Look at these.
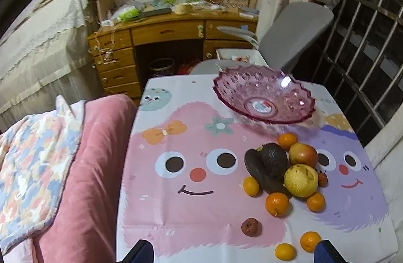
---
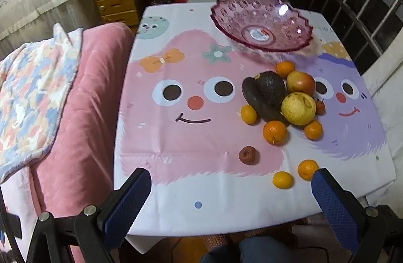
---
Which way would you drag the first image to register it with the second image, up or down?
up
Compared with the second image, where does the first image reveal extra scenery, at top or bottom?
top
